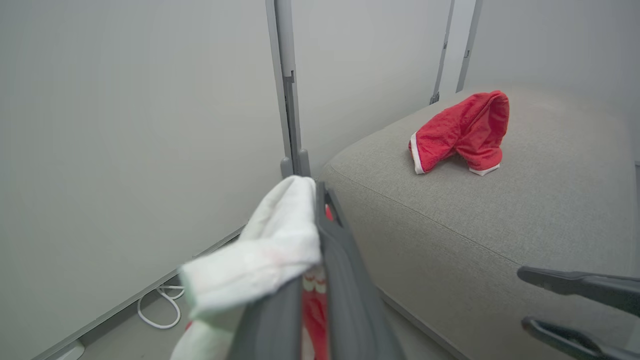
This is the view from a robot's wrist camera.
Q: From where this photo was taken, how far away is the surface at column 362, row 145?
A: 610 mm
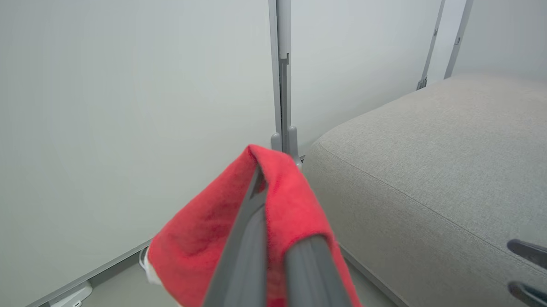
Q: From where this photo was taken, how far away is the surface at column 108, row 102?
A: 479 mm
